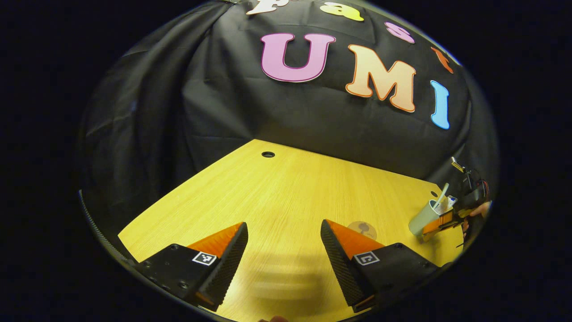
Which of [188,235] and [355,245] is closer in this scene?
[355,245]

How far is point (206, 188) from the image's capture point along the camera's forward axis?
0.34 m

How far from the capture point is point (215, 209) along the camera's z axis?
288 millimetres

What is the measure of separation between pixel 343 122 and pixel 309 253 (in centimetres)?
51.9

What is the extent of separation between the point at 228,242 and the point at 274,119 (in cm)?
56.0

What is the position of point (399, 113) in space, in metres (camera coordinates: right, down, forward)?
(0.475, -0.244, 0.420)

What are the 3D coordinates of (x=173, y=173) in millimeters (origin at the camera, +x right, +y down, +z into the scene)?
(-675, 55, 662)

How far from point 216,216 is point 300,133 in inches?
18.65

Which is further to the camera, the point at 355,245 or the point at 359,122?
the point at 359,122

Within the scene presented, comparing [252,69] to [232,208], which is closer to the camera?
[232,208]

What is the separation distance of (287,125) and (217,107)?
1.104ft

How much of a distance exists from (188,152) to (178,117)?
0.24 m

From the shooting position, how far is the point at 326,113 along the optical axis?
51.3 cm

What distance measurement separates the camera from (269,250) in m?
0.22

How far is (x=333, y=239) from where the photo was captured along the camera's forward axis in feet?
0.34

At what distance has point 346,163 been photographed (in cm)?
59.0

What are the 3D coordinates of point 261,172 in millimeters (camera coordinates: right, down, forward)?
(-80, 28, 448)

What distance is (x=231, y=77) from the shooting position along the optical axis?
477 mm

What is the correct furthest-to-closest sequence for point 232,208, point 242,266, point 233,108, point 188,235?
1. point 233,108
2. point 232,208
3. point 188,235
4. point 242,266

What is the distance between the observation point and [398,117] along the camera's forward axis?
43.1 centimetres

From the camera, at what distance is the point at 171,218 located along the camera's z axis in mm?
224

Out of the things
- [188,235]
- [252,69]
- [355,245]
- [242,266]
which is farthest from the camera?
[252,69]

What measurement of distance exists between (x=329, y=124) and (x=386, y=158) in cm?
32.2
